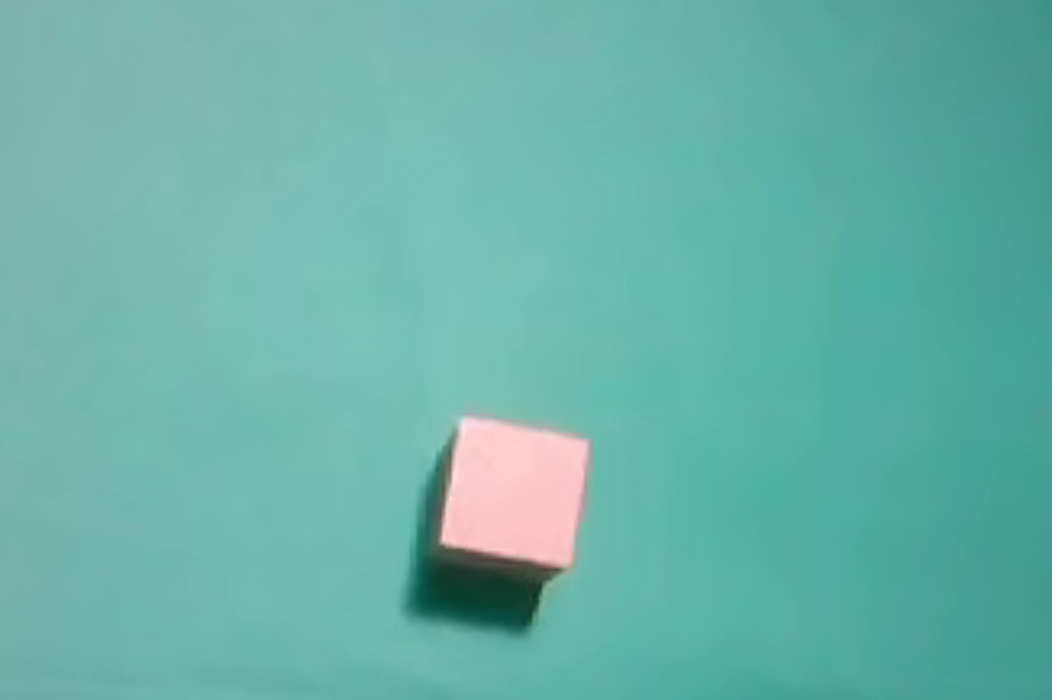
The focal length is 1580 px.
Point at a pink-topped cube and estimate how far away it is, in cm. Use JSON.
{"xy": [517, 479], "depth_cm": 34.7}
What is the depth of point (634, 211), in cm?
39.3
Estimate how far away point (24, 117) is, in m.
0.37
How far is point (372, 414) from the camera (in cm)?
37.2
